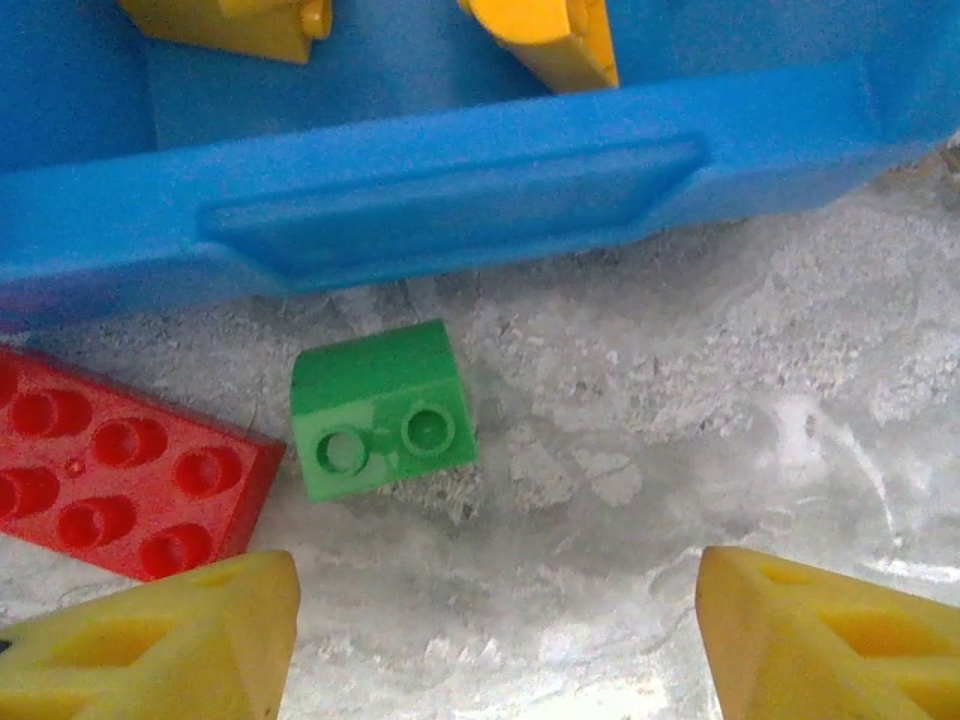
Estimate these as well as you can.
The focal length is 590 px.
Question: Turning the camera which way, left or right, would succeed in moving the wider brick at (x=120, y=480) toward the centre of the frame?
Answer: Left

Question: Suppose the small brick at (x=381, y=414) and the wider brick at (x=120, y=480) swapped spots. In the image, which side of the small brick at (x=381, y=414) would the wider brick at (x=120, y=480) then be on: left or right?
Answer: Right

